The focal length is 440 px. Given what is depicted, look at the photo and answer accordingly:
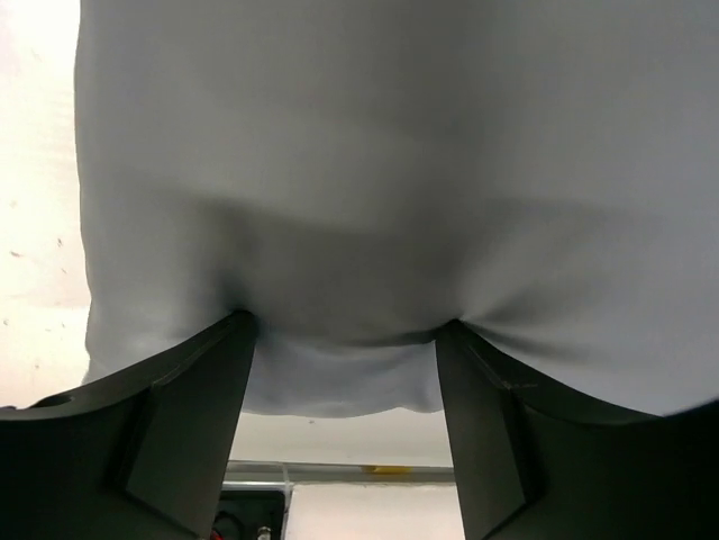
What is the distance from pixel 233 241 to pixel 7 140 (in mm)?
173

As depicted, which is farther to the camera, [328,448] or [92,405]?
[328,448]

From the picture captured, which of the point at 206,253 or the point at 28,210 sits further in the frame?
the point at 28,210

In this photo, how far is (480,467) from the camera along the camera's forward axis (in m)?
0.094

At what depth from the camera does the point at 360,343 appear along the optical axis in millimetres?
156

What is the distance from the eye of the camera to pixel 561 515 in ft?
0.204

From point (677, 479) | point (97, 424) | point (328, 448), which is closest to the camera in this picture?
point (677, 479)

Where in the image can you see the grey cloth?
(371, 169)

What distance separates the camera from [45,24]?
199 millimetres

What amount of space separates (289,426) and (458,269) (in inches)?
9.30

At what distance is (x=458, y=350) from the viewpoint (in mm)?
116

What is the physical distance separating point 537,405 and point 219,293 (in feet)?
0.363

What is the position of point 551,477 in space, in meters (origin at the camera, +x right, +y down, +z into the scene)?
(0.026, 0.028, 0.061)

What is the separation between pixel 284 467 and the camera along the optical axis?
0.347 meters

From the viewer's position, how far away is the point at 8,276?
25.4 cm

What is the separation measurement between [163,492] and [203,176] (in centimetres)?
8.7

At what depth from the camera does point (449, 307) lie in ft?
0.487

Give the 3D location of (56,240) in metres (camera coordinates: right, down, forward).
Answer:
(-0.174, -0.019, 0.248)
